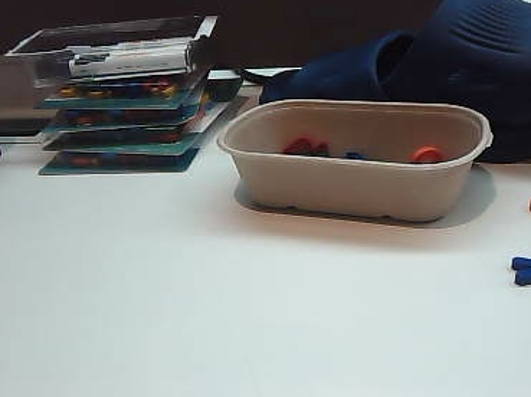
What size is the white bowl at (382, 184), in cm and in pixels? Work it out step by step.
Physical size ≈ 15.8 cm
Edge pixels: (231, 155), (471, 164)
Size in pixels = √((471 - 231)² + (164 - 155)²) = 240 px
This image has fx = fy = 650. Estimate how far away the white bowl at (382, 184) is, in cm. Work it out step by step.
Depth = focal length · physical size / size in pixels = 650 · 15.8 / 240 = 42.8 cm
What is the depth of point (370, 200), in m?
0.436
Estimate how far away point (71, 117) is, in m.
0.574
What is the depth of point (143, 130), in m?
0.562
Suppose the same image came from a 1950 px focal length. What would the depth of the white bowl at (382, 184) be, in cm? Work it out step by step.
Depth = focal length · physical size / size in pixels = 1950 · 15.8 / 240 = 128.4 cm
